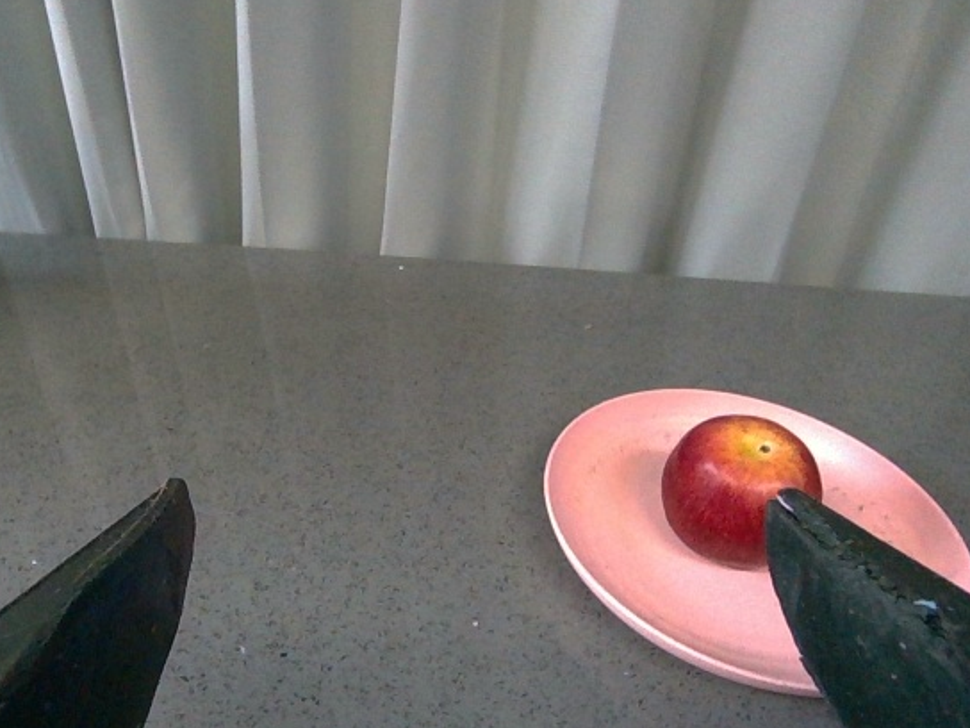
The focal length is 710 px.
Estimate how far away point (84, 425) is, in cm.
51.2
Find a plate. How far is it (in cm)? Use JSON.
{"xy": [596, 452], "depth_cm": 46.6}
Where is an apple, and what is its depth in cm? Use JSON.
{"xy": [735, 461], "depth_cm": 36.5}
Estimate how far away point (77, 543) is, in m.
0.413
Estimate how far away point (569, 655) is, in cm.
34.9
